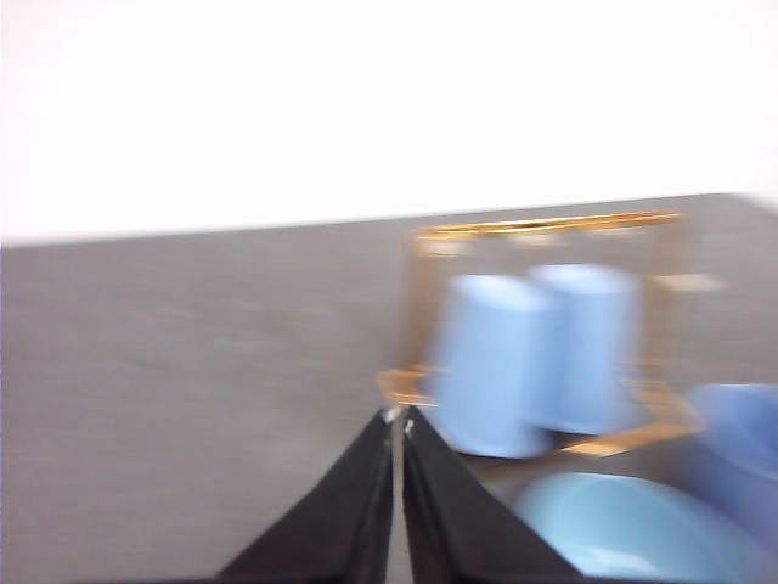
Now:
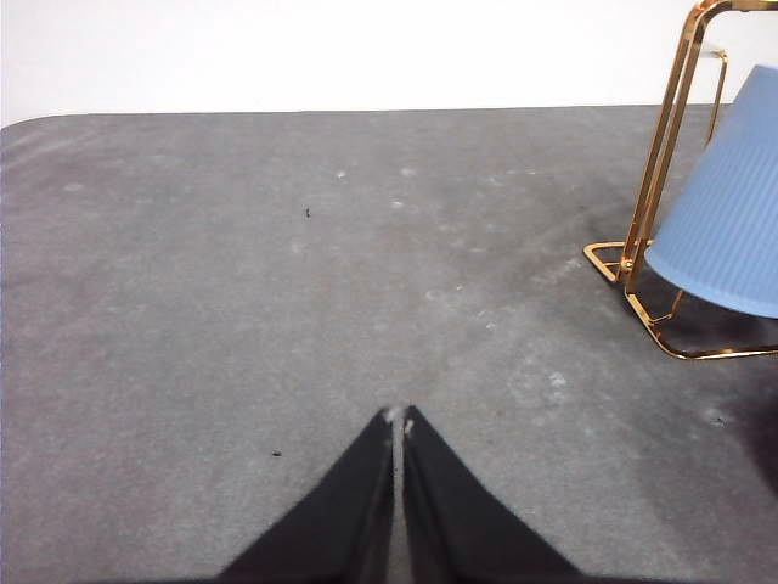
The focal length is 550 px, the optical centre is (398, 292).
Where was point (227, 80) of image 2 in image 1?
[64, 213]
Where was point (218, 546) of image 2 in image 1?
out of view
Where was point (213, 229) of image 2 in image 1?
[53, 392]
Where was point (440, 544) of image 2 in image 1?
on the gripper
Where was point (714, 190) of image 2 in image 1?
[450, 368]
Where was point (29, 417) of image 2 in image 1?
out of view
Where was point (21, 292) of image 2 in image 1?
out of view
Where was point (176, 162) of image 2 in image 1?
[13, 311]
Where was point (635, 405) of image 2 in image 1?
hidden
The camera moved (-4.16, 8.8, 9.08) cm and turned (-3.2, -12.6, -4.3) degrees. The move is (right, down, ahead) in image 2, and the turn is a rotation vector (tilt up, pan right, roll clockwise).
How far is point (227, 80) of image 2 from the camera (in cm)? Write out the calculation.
Match in image 1: (64, 213)
Lens distortion: small
Without the rotation = (64, 213) rotated by (3.2, 12.6, 4.3) degrees = (217, 172)
Shift in y = 172 - 80 = 92 px
Pixels from centre = 172 - 292 = -120 px
Depth = (focal length * move down - pixels from centre * move ahead) / shift = (550 * 8.8 - (-120) * 9.08) / 92 = (4840 - (-1089.6)) / 92 = 5929.6 / 92 = 64.5 cm
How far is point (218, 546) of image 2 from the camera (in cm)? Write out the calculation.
Match in image 1: out of view, so can't triangulate
Depth ~ 22.0 cm
